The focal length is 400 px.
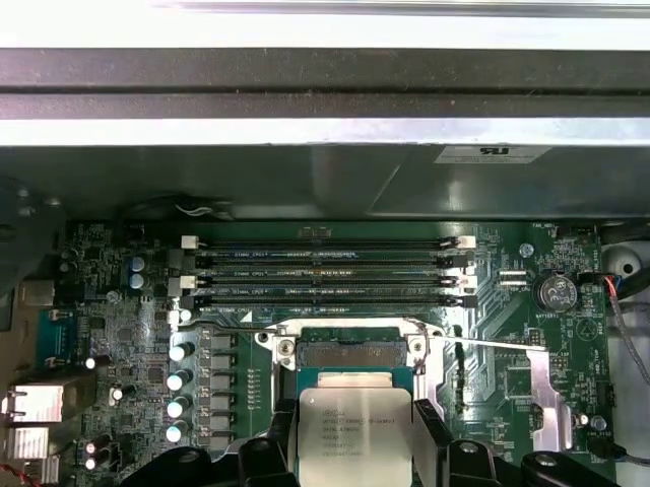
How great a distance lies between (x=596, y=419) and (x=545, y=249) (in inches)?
3.75

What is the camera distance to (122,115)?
0.07 m

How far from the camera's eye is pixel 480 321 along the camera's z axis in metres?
0.22

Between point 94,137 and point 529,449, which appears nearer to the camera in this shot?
point 94,137

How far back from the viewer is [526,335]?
0.22 metres

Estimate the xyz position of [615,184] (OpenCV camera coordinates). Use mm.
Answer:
(112, -25, 152)

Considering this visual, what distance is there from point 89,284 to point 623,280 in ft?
1.00

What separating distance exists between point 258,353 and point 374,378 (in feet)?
0.27

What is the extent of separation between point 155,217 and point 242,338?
3.18 inches

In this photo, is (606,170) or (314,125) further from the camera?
(606,170)

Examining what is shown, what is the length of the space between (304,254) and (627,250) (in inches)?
7.72

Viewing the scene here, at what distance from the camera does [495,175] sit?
0.457ft

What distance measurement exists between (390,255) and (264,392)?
0.10 metres

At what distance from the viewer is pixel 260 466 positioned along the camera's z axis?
0.10m

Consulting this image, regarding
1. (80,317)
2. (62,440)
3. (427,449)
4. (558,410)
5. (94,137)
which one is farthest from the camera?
(80,317)

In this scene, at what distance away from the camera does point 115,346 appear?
216mm

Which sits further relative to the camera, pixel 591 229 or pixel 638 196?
pixel 591 229

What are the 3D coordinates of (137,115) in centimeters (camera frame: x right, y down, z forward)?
(-3.4, -2.5, 7.4)

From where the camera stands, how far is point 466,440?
113 millimetres

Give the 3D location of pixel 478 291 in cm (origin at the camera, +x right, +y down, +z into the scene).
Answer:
(8.6, 2.4, 22.2)

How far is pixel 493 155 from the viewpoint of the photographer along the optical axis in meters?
0.12

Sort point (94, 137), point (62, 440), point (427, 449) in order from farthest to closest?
point (62, 440) > point (427, 449) > point (94, 137)

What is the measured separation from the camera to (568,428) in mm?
158
